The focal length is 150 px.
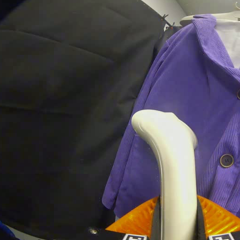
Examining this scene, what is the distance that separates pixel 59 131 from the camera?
699 millimetres

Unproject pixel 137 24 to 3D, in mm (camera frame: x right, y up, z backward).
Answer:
(43, 756, -867)

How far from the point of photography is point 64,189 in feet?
2.298

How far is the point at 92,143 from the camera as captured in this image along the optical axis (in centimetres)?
76.8

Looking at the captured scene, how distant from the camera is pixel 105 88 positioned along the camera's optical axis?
0.779 m

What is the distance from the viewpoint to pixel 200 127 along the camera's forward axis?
0.692ft

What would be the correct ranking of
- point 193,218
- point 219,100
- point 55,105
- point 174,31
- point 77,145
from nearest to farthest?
point 193,218
point 219,100
point 55,105
point 77,145
point 174,31

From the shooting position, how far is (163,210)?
94mm

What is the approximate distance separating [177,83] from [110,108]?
0.554 m

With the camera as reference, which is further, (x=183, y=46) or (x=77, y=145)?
(x=77, y=145)

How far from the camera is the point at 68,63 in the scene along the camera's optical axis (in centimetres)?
65.5

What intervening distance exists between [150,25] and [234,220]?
1270 mm

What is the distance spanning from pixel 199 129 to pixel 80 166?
0.683m

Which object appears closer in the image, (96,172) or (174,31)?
(96,172)

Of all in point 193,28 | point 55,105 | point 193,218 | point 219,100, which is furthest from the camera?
point 55,105

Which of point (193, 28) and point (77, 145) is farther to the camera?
point (77, 145)

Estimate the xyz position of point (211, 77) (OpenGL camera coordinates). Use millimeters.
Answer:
(146, 86, -212)

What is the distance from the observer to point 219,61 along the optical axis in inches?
7.89

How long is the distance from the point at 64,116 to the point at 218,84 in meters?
0.658

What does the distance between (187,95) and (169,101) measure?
3.4 centimetres

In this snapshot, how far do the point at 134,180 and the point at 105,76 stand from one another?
0.642 m

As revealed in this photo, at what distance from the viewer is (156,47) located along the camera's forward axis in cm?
98.7

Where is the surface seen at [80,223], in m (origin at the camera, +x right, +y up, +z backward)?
(-0.315, -0.666, -0.697)
